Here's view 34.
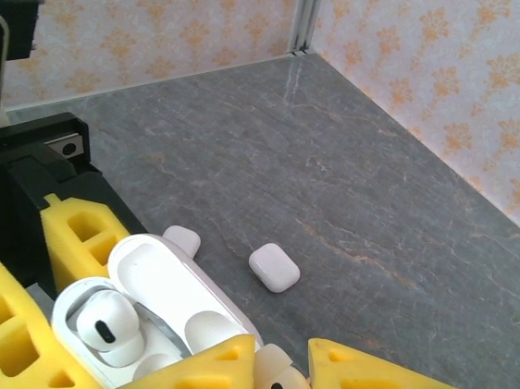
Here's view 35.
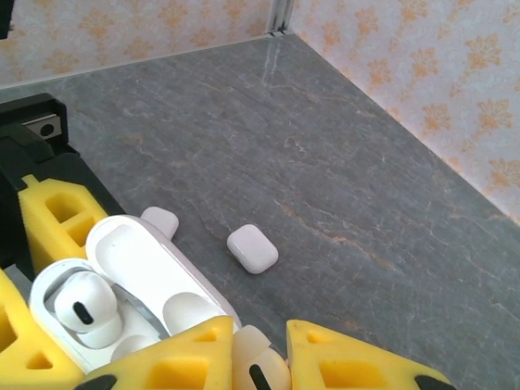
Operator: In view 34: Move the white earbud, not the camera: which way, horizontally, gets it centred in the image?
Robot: right
